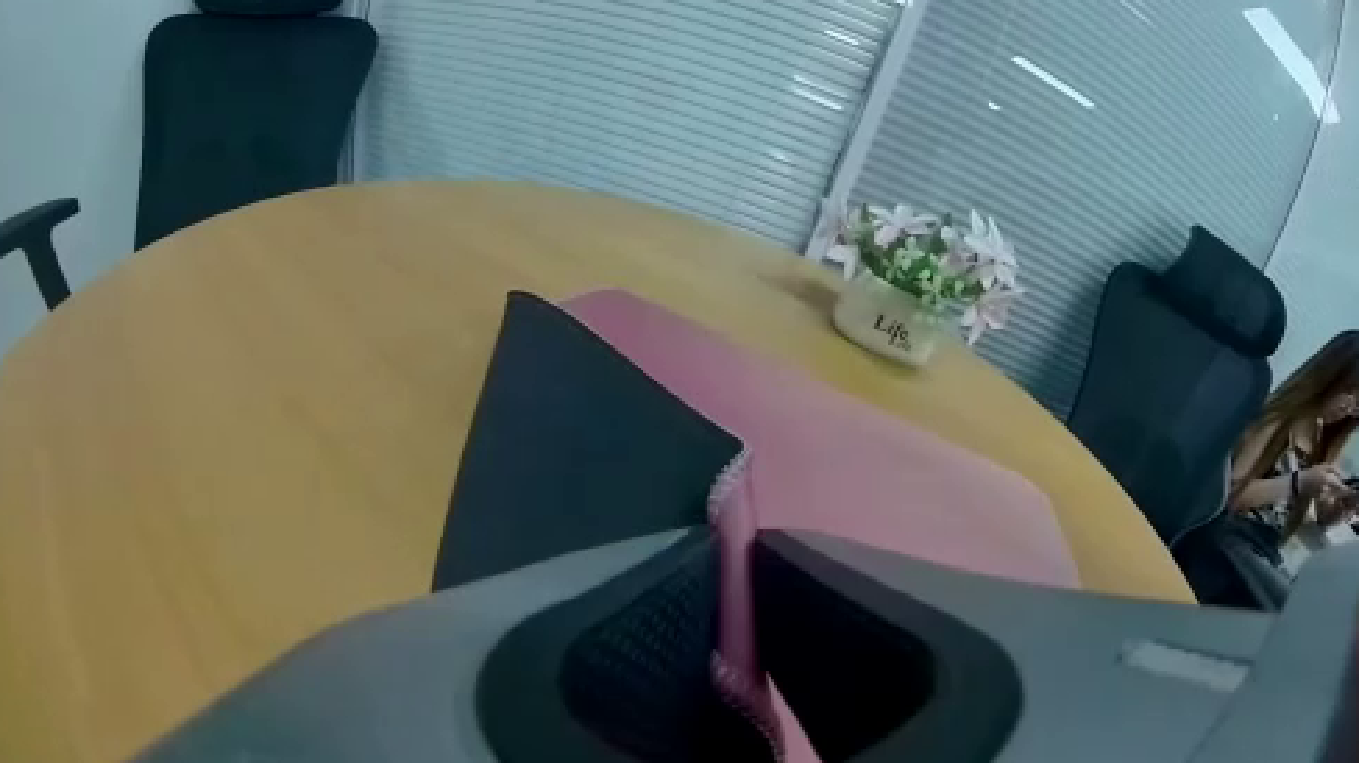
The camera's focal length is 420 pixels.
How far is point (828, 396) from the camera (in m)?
0.343
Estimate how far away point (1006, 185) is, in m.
0.675
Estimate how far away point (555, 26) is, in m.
0.650
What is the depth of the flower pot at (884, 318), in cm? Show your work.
True span ≈ 12.3 cm
Edges: (842, 296), (934, 348)
Apparent span = √((934 − 842)² + (348 − 296)²) = 106 px
Distance = focal length × true span / apparent span = 420 × 12.3 / 106 = 48.7 cm
